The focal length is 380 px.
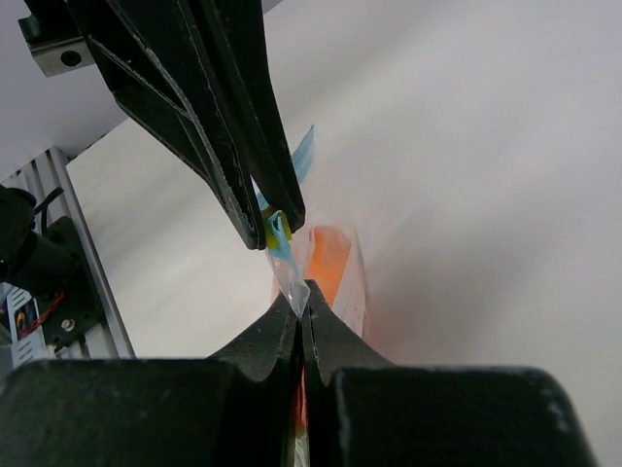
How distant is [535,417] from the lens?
0.031m

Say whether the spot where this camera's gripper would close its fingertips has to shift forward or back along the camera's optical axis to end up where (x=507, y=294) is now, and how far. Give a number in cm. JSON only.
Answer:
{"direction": "forward", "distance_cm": 14.8}

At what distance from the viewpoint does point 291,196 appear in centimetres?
10.9

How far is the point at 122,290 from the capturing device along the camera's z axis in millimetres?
438

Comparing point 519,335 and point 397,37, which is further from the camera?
point 397,37

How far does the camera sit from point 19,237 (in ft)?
1.286

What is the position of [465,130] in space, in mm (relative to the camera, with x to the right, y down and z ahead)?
(158, -109, 389)

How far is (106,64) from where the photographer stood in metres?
0.122

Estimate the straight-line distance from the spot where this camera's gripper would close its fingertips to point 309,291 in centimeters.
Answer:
2.2

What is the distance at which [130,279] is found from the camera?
442mm

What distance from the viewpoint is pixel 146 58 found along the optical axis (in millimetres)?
113

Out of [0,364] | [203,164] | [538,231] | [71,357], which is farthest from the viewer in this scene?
[0,364]

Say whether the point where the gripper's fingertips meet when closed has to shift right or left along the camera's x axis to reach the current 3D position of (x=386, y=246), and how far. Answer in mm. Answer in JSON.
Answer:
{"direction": "right", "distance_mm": 73}

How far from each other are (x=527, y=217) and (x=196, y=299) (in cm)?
32.3

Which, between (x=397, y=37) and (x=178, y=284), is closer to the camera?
(x=178, y=284)

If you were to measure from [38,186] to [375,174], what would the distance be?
55.2cm

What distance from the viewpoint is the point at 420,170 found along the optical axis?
15.04 inches

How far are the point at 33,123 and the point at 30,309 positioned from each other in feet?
1.123

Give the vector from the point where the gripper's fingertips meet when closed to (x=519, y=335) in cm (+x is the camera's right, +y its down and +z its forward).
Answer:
(15.8, 5.3, 13.1)

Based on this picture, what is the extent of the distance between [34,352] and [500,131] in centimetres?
55.6

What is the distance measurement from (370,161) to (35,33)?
32.7 centimetres

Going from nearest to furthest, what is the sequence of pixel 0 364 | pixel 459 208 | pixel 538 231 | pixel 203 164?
1. pixel 203 164
2. pixel 538 231
3. pixel 459 208
4. pixel 0 364

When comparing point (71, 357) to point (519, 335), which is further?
point (71, 357)

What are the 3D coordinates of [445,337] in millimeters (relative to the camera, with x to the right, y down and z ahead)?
(105, 78, 297)

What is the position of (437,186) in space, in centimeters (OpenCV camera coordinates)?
(12.2, -4.9, 36.6)

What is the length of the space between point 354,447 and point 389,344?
0.961 ft

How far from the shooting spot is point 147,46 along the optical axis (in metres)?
0.086
